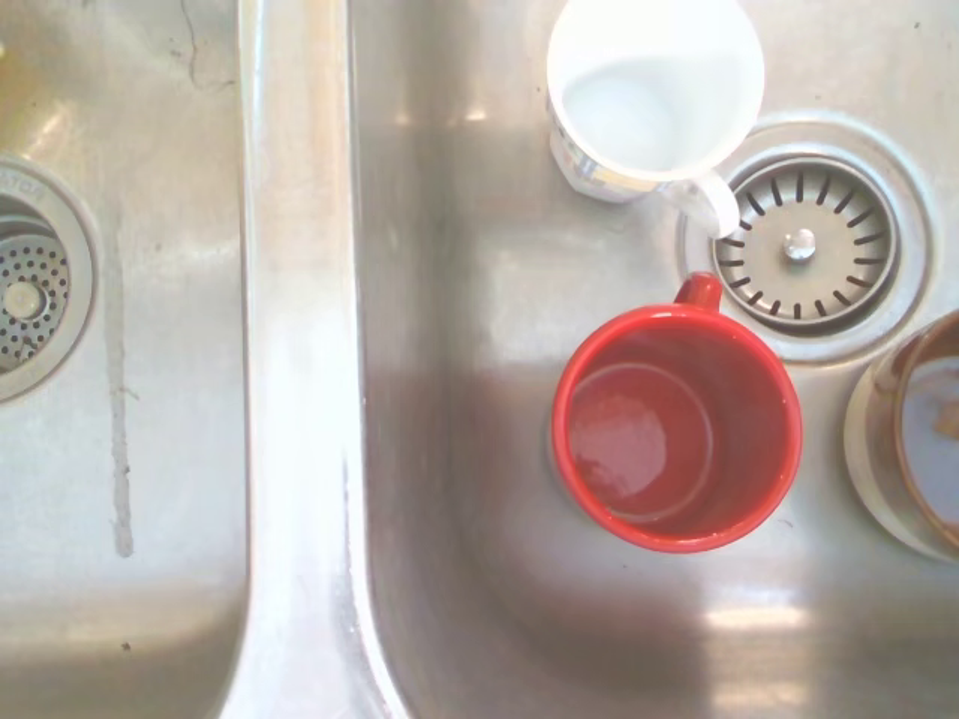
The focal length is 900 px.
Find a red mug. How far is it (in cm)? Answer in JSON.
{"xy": [679, 436], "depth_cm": 42.6}
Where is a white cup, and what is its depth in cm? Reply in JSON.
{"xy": [655, 89], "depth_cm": 40.6}
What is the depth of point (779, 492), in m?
0.339
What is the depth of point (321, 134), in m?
0.236
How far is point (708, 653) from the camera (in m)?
0.410
